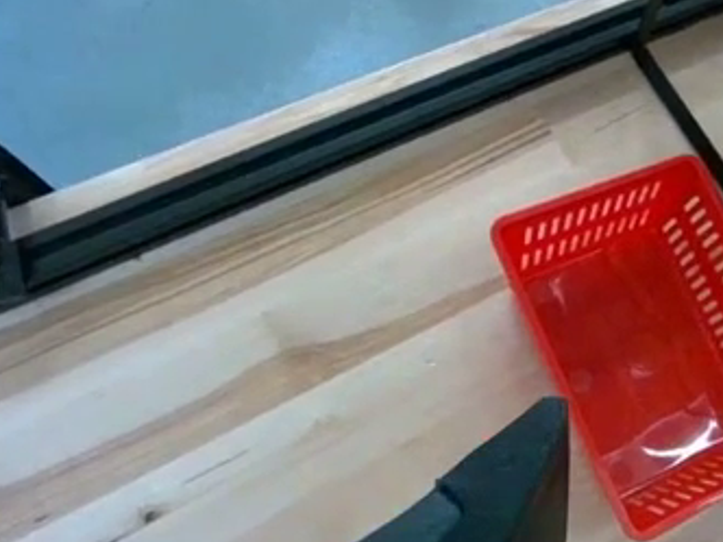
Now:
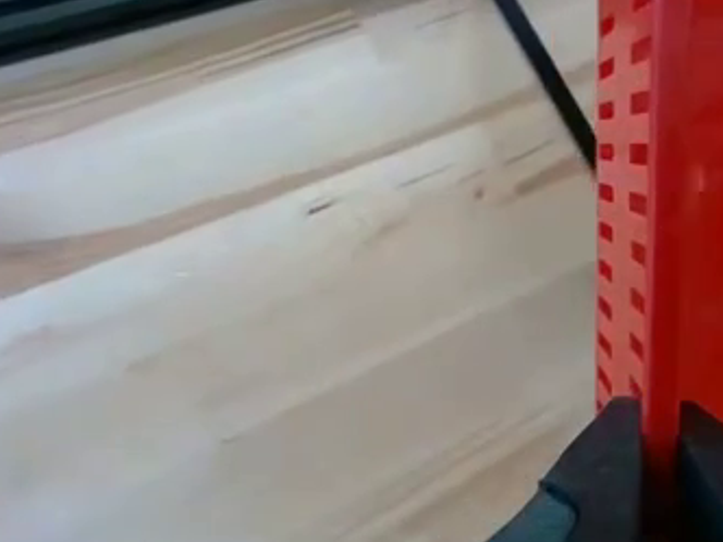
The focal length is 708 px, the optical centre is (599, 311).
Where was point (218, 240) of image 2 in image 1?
[459, 332]
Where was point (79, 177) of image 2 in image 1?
[346, 285]
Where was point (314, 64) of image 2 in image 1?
[519, 170]
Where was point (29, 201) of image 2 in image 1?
[310, 309]
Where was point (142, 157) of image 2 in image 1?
[392, 264]
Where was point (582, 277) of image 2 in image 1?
out of view
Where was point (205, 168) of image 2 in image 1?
[442, 270]
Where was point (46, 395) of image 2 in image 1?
[340, 474]
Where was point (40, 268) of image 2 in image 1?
[324, 366]
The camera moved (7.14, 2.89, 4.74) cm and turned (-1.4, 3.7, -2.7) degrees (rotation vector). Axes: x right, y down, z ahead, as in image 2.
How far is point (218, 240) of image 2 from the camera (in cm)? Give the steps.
Same point in image 1: (459, 332)
Lens distortion: small
Without the rotation = (459, 332) rotated by (1.4, -3.7, 2.7) degrees = (410, 307)
Shift in x = 410 - 218 = 192 px
Pixels from centre = 410 - 599 = -189 px
Depth = (focal length * move right - pixels from centre * move ahead) / shift = (708 * 7.14 - (-189) * 4.74) / 192 = (5055.12 - (-895.86)) / 192 = 5950.98 / 192 = 31.0 cm
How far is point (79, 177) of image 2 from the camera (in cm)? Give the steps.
Same point in image 1: (346, 285)
Lens distortion: too large to triangulate
Depth by eye ≈ 29.3 cm
